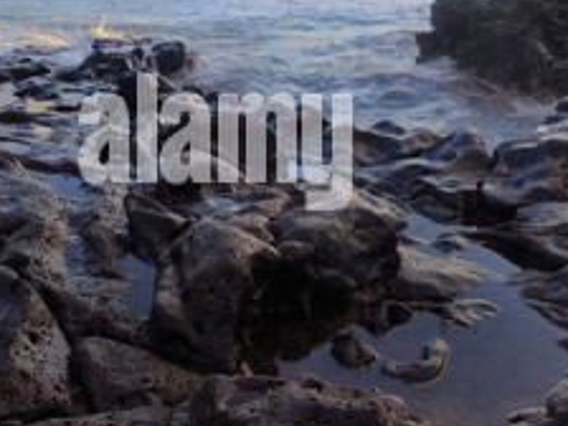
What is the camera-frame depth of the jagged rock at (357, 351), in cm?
302.0
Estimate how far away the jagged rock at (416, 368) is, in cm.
289.8
